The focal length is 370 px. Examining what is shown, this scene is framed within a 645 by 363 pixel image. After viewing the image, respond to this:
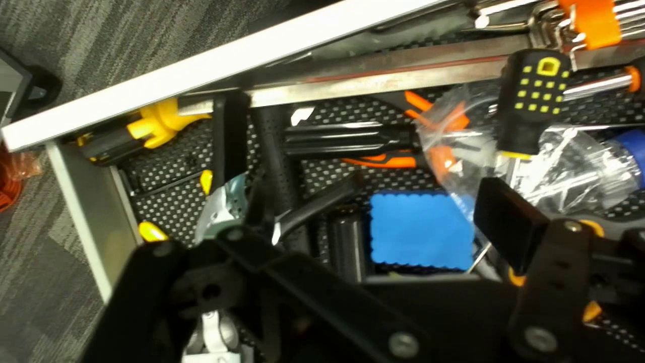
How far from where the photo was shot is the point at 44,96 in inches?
50.10

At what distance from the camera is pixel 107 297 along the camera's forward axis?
0.28m

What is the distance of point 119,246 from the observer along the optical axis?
0.979 feet

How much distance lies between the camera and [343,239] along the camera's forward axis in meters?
0.24

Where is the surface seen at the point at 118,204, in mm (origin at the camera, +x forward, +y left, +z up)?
(308, 170, -18)

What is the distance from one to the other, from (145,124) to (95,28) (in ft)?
3.99

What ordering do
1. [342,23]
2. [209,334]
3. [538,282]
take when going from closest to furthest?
1. [538,282]
2. [342,23]
3. [209,334]

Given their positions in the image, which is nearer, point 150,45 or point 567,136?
point 567,136

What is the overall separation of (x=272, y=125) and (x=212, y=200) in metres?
0.07

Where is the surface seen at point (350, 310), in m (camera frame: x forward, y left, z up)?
(0.073, -0.006, -0.025)

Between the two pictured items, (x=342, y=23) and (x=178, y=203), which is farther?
(x=178, y=203)

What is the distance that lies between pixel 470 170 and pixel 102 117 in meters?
0.22

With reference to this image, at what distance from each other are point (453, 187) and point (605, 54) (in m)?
0.11

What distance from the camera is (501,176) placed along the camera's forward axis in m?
0.23

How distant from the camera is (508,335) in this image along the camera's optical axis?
2.73 inches

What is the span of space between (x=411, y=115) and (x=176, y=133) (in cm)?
17.4

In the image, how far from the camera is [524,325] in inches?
2.71

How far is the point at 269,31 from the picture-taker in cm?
18.5

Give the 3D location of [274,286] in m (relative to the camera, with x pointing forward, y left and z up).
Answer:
(0.091, 0.012, -0.025)

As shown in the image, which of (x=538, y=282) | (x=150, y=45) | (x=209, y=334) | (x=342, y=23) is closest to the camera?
(x=538, y=282)

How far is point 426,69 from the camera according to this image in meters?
0.23

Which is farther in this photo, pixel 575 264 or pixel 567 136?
pixel 567 136

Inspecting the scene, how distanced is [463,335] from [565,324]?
0.75 inches
